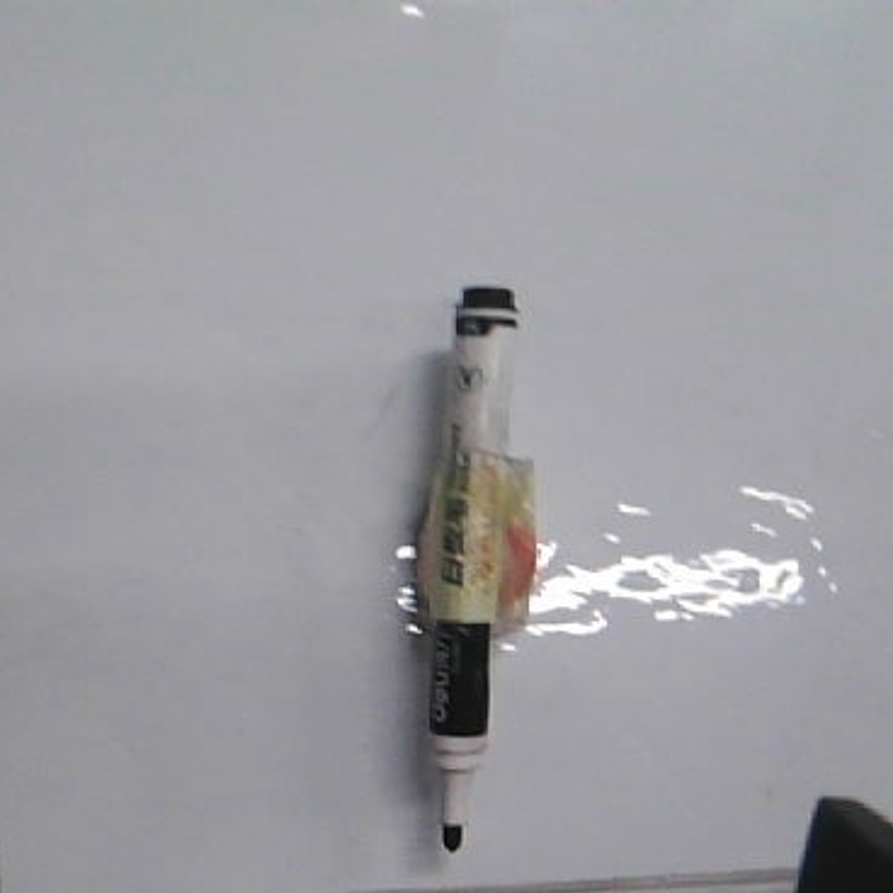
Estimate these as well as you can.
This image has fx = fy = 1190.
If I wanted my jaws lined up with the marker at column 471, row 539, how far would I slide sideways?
0.8 inches right, more or less.
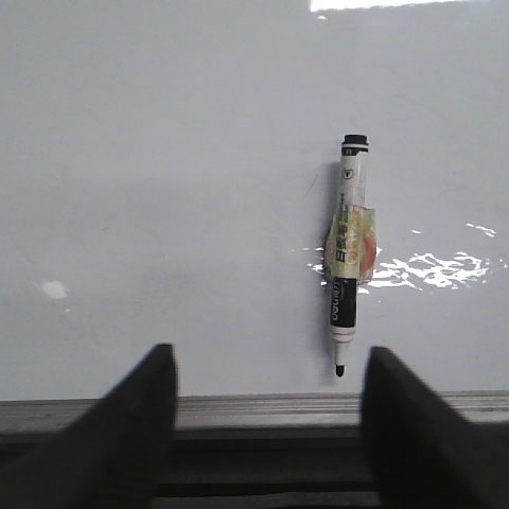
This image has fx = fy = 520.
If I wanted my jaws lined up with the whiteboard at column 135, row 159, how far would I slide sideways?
3.1 inches left, more or less.
